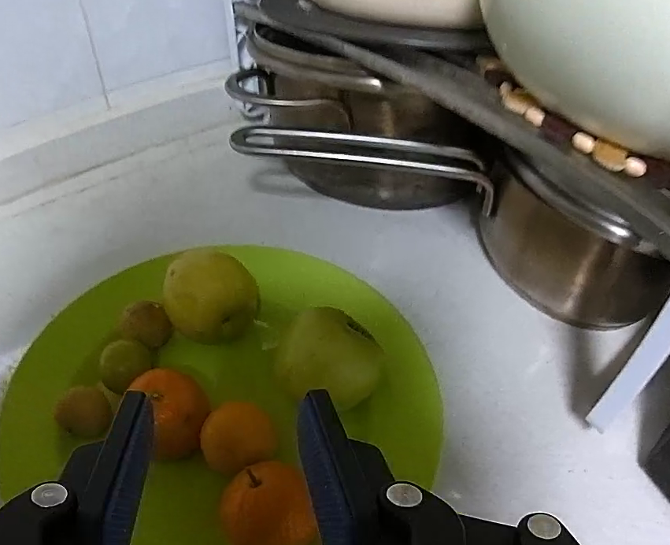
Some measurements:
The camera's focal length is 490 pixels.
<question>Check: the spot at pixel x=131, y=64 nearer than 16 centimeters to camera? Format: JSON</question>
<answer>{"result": false}</answer>
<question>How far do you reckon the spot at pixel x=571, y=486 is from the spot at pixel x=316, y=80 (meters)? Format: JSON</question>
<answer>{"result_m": 0.273}</answer>
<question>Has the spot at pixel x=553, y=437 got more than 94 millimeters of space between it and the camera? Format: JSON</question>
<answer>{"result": true}</answer>
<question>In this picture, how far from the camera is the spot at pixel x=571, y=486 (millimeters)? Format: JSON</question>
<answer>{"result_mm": 211}</answer>
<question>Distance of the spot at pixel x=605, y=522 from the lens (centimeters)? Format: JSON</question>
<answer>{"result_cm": 19.5}</answer>
